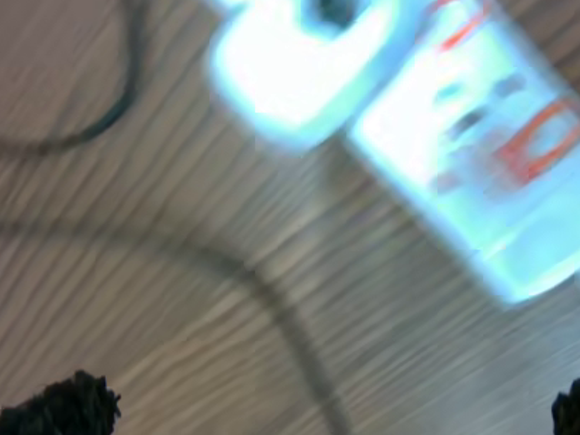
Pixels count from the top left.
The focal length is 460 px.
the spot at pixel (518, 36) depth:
0.174 m
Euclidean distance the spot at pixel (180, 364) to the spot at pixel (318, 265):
0.105 m
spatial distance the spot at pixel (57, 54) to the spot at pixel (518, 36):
0.210 m
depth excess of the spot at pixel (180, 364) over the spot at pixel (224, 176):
0.039 m
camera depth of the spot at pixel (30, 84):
0.246 m
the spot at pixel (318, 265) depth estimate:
0.226 m
